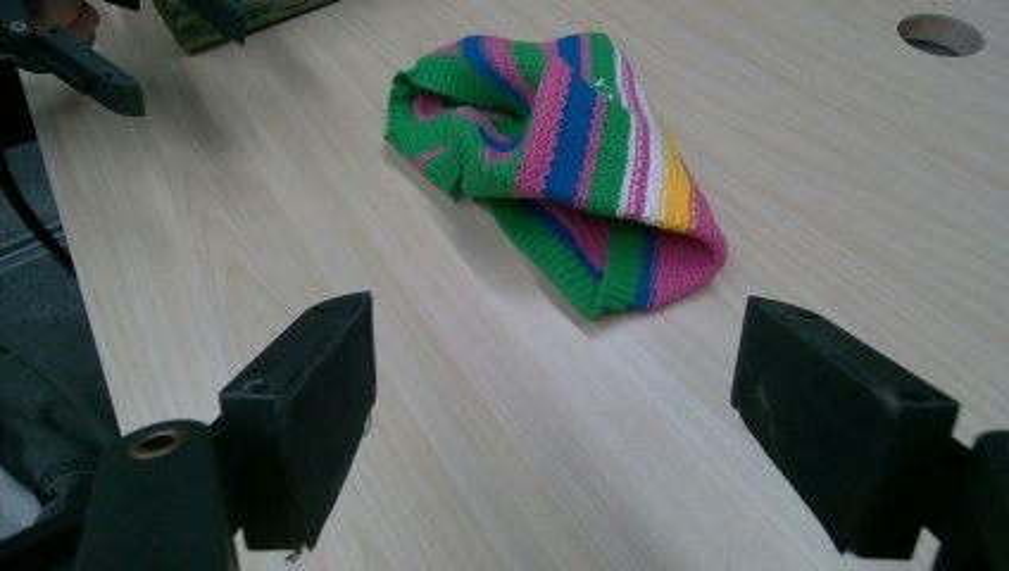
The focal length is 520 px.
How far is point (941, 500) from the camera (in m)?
0.064
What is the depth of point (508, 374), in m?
0.223
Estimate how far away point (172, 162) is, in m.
0.314
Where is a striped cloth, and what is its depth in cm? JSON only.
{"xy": [591, 227], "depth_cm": 25.4}
